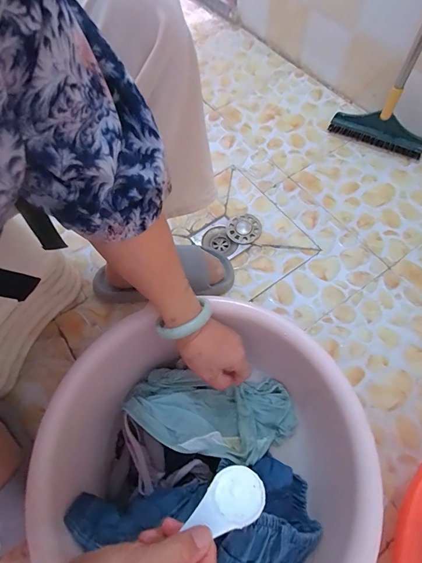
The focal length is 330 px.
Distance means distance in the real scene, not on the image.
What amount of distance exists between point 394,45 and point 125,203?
0.748m

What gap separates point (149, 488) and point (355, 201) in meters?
0.673

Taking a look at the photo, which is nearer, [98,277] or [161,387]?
[161,387]

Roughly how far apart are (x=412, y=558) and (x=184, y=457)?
274 mm

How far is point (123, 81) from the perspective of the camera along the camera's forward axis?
262 mm

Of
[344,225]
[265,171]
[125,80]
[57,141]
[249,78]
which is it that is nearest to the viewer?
[57,141]

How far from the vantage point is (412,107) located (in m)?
0.752

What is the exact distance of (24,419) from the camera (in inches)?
20.88

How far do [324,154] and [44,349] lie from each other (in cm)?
75.5

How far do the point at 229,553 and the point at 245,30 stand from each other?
124.0 centimetres

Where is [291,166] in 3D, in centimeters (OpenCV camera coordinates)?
(19.2, -27.6, 78.3)

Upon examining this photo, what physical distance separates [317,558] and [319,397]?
0.598 feet

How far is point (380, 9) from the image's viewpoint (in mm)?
673

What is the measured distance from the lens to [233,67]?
936 millimetres

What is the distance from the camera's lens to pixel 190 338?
0.399 m

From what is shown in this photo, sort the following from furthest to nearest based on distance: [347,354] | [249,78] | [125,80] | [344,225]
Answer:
[249,78], [344,225], [347,354], [125,80]

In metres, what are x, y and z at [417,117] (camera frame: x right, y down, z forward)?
(0.479, -0.380, 0.757)

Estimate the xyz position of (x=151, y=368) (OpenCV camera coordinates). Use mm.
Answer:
(-97, 141, 530)

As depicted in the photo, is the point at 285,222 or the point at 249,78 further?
the point at 249,78

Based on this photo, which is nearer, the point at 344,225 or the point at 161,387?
the point at 161,387

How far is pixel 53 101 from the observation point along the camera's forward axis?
0.202 meters

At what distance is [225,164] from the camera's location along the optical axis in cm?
78.7

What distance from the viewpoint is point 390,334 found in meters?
0.588
